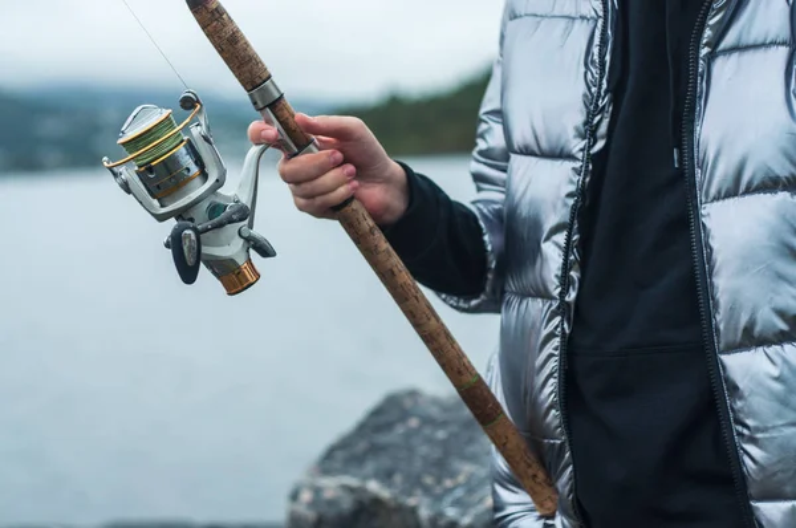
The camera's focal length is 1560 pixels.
The spot at column 775, row 449 or the wooden rod grip @ column 449, row 356, which one's closer? the spot at column 775, row 449
please estimate depth for the spot at column 699, row 25
Answer in centimetres. approx. 96.4 cm
Is the spot at column 701, row 106 less than 50 cm away from where the picture was taken? (yes/no) no
What's the camera depth reading for the spot at column 567, row 386 in centimetres? approx. 103.5 cm
I'm wondering how far the spot at column 775, row 449 is from the wooden rod grip @ column 449, row 356. Answer in centimetres. approx. 25.6 cm
